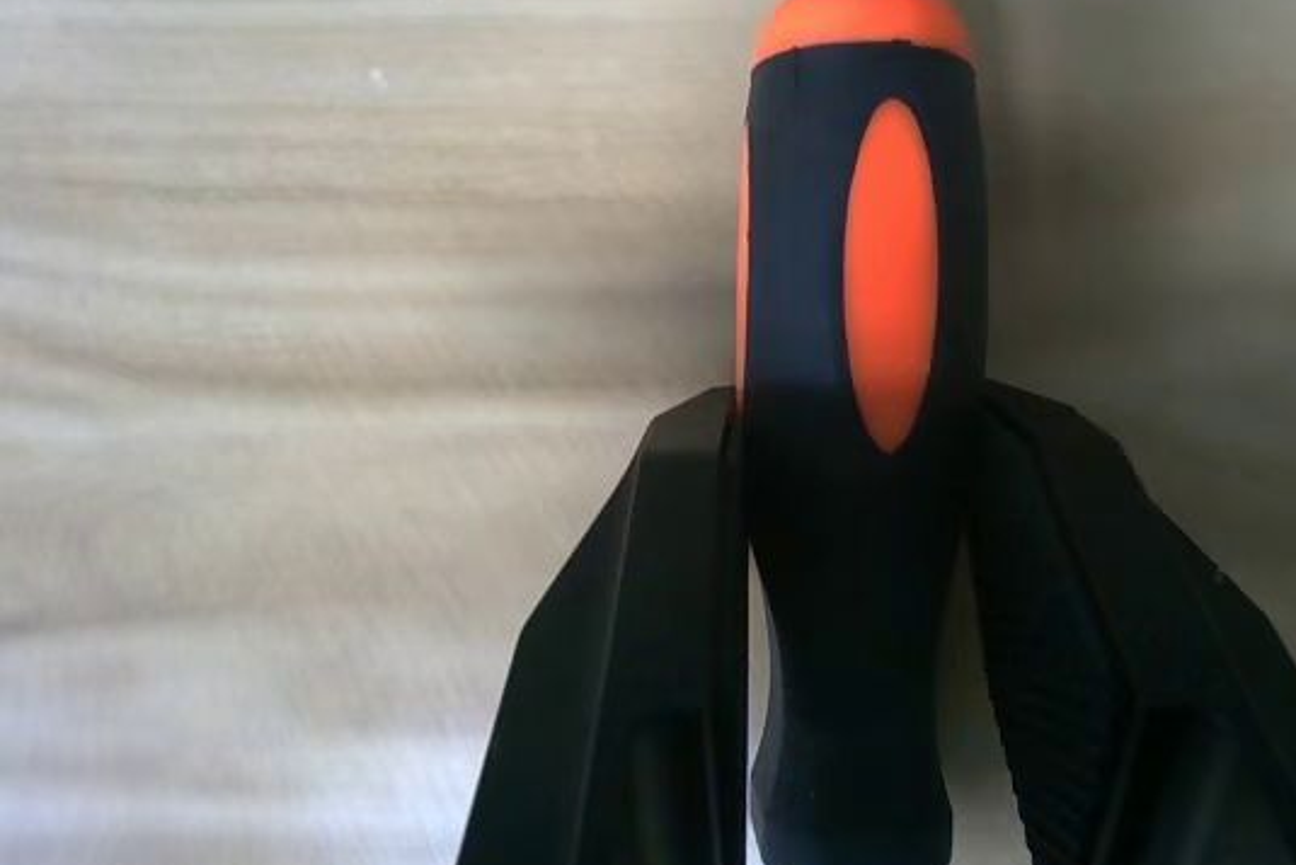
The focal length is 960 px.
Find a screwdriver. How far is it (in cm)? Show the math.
Pixel: (863, 163)
Opposite edges: (744, 434), (972, 434)
Apparent span = 972 − 744 = 228 px
Actual span ≈ 2.1 cm
Distance from the camera = focal length × actual span ÷ apparent span = 960 × 2.1 ÷ 228 = 8.8 cm
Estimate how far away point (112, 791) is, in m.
0.109
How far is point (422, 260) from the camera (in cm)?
11.4
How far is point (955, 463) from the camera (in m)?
0.087
